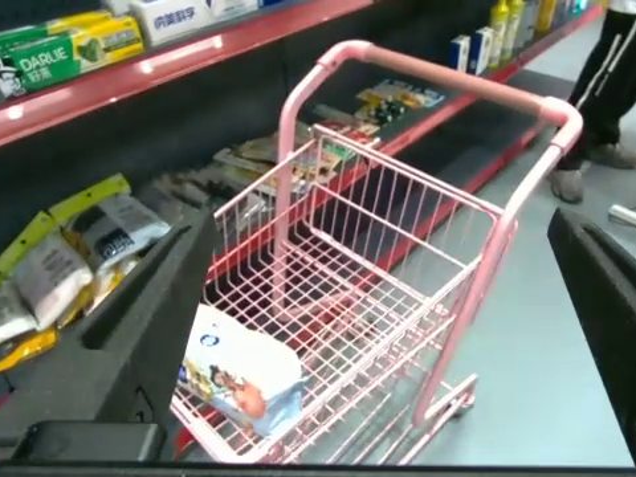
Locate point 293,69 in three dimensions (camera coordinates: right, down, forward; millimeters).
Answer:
(-65, -455, 1175)

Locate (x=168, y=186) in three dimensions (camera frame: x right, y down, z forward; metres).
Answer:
(-0.338, -0.119, 1.012)

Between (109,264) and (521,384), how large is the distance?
1.076 m

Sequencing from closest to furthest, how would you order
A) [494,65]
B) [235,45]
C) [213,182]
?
[235,45], [213,182], [494,65]

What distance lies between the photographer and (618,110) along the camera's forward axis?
5.174 ft

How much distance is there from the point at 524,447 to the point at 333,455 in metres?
0.488

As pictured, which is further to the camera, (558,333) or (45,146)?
(558,333)

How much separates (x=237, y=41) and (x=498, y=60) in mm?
1065

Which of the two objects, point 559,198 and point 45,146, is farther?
point 559,198

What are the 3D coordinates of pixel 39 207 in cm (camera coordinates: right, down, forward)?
(-55.4, -6.2, 90.0)

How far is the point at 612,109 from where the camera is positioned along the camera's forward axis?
157.5 centimetres

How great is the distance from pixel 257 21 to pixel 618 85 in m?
1.424

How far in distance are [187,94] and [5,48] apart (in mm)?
470

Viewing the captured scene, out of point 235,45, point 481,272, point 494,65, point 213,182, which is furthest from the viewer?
point 494,65

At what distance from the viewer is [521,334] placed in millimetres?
1275

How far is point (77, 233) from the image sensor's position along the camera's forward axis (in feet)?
2.866

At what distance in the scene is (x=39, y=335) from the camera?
797 mm

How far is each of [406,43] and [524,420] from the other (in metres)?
1.216

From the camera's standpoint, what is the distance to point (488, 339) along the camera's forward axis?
4.168ft

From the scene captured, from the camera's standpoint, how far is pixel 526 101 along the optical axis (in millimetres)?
543

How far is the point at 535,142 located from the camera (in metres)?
1.962

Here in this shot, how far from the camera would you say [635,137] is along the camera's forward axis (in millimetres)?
1917
